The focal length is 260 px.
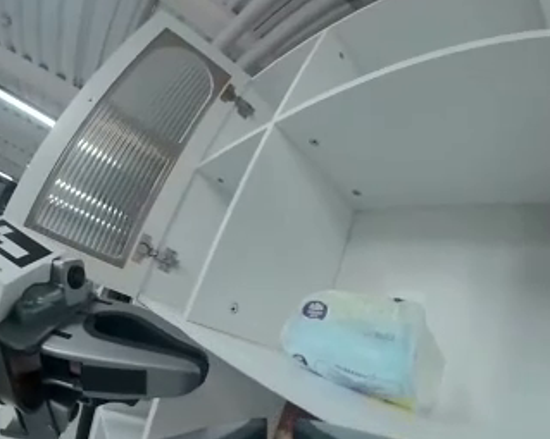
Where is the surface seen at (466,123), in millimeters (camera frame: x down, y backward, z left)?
(-122, -265, -213)

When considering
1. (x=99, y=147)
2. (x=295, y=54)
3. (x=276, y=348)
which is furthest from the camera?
(x=295, y=54)

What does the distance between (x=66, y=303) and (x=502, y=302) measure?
1.516 ft

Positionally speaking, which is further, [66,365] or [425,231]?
[425,231]

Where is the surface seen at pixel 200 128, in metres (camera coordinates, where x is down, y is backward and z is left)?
(-0.227, -0.642, 0.178)

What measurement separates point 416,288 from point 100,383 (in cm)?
40.1

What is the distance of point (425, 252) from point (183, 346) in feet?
1.233

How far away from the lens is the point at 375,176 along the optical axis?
0.418m

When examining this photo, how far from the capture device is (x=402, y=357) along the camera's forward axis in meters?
0.151

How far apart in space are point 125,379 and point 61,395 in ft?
0.227

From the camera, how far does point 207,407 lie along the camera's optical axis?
281mm

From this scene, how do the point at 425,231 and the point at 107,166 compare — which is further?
the point at 107,166

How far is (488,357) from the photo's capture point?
235mm

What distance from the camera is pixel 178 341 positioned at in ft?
0.539

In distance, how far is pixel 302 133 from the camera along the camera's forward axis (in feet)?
1.307

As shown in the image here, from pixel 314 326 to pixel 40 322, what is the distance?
21.3 centimetres

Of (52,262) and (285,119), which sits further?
(285,119)

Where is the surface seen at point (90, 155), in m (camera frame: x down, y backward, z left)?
(-0.147, -0.484, 0.368)

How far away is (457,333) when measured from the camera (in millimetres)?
279

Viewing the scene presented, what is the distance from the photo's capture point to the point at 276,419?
1.162 ft

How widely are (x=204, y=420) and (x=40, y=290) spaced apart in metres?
0.271

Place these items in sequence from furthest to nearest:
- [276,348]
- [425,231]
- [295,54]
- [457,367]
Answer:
[295,54], [425,231], [276,348], [457,367]

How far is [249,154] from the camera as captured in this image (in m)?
0.498
